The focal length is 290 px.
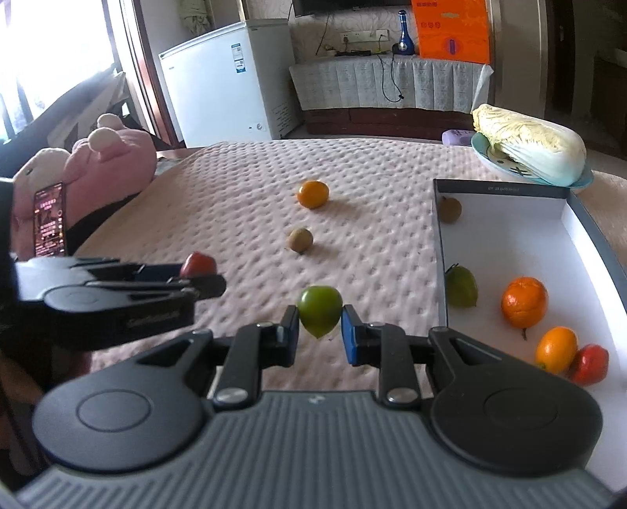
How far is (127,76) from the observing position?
1.659 metres

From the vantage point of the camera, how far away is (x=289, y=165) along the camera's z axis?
1.505 feet

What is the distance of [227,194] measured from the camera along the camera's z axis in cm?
41.3

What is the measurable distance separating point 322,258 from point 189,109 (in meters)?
2.058

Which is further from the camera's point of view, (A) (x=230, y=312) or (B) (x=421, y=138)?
(B) (x=421, y=138)

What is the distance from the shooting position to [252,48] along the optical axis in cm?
140.3

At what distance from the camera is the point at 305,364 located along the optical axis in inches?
7.68

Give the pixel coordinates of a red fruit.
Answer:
(590, 364)

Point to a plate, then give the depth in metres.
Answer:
(484, 155), 0.339 metres

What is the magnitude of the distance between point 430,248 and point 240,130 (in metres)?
1.836

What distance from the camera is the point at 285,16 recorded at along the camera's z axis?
1.710 meters

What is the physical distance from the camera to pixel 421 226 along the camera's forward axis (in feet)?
0.965

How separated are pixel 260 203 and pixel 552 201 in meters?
0.366

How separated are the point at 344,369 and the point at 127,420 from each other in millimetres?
167

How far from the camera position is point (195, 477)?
32 mm

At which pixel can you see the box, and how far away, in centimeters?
(510, 243), 24.5 centimeters

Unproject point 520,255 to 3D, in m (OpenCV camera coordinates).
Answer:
(0.194, 0.014, 0.231)

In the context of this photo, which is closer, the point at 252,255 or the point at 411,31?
the point at 252,255

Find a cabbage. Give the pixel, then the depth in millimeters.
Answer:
(529,151), 304 millimeters

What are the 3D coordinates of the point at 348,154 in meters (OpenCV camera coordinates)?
(0.049, -0.140, 0.452)

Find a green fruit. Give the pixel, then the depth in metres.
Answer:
[319,309], 0.143 metres

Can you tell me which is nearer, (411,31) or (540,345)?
(540,345)
